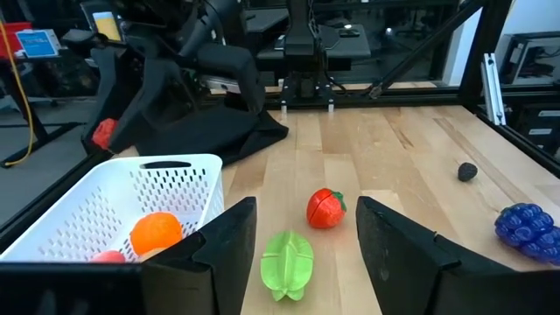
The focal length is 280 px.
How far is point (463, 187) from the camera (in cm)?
39.1
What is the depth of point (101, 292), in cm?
3.6
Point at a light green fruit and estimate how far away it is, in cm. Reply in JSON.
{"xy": [286, 261], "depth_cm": 25.3}
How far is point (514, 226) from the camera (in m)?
0.283
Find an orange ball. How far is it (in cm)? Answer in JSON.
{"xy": [156, 233], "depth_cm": 29.3}
